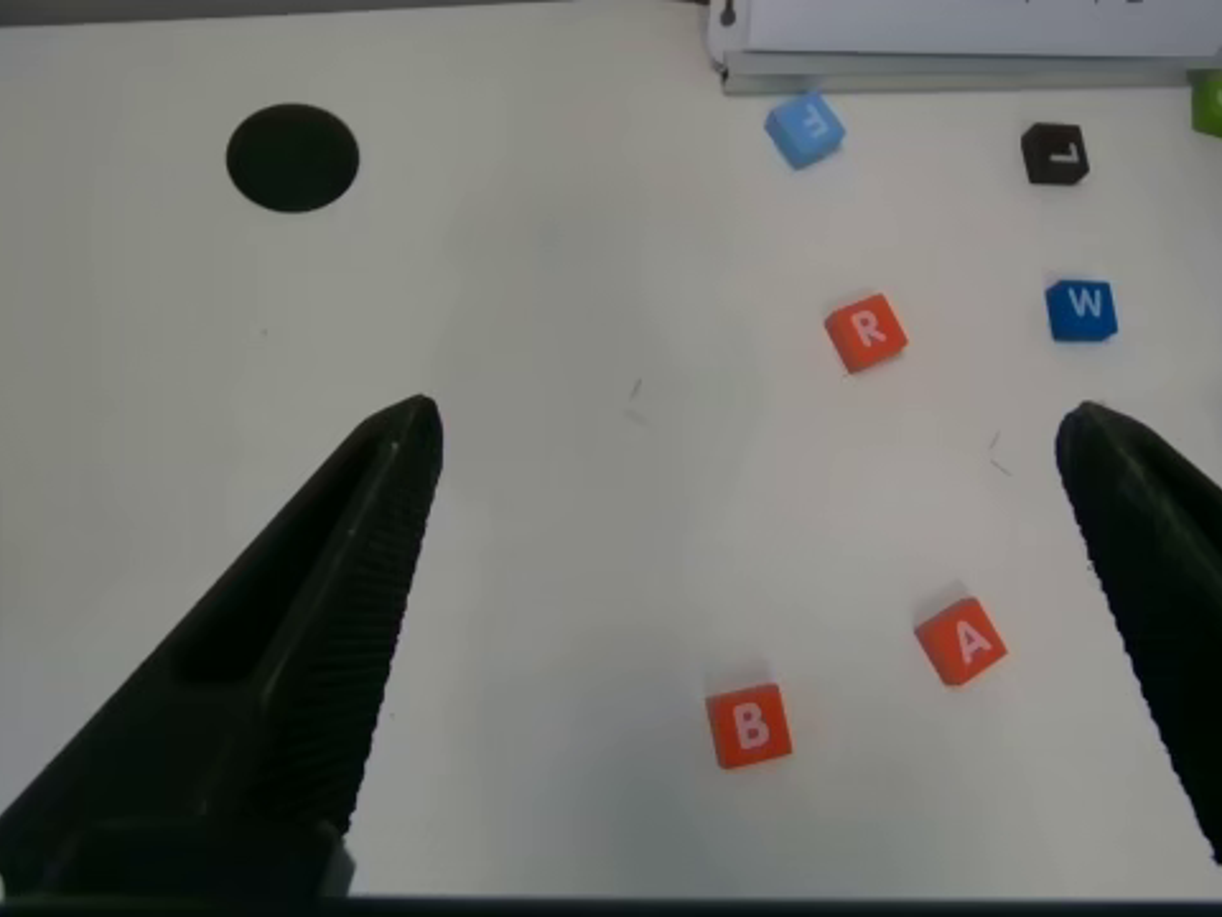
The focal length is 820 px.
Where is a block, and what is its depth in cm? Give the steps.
Position in the image: (742, 711)
Opposite edges: (741, 691), (757, 764)
Size in the image = √((757 - 741)² + (764 - 691)²) = 75 px
Real size ≈ 3.0 cm
Distance from the camera = focal length · real size / size in the image = 820 · 3.0 / 75 = 32.8 cm
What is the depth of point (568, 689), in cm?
34.8
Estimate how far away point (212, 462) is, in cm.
34.5
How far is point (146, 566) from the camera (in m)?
0.330
